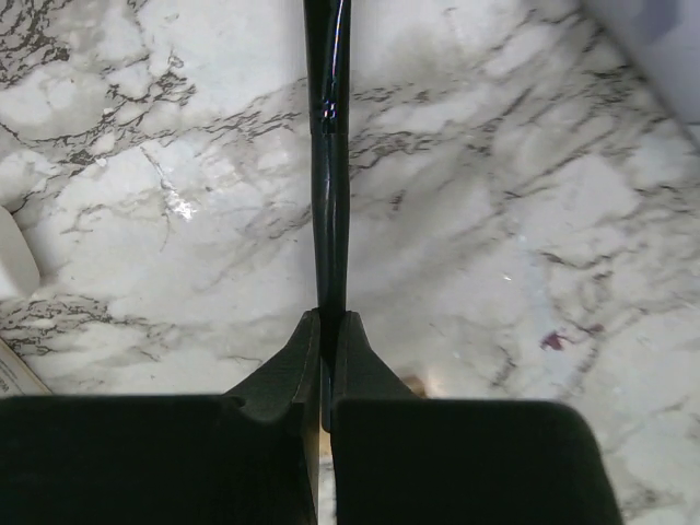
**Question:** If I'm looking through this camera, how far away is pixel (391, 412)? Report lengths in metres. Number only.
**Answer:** 0.033

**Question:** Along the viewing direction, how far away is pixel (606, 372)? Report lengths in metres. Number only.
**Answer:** 0.177

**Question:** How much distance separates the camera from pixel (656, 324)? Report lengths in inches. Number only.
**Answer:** 6.7

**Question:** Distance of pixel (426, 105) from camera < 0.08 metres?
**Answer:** No.

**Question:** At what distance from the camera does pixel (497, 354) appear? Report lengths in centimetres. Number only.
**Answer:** 17.4

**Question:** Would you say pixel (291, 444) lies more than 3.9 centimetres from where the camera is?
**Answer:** Yes.

